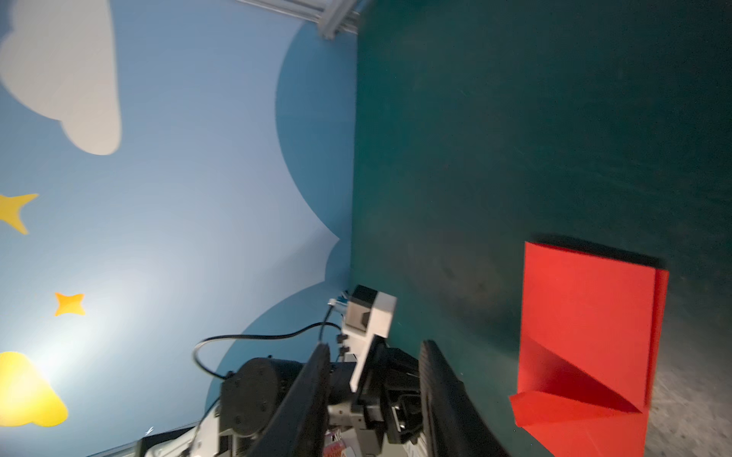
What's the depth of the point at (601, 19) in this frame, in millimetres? ~212 mm
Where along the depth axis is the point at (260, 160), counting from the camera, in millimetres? ~643 mm
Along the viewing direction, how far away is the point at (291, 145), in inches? ~26.2 in
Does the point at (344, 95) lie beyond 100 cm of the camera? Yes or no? no
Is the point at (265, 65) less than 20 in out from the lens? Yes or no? no
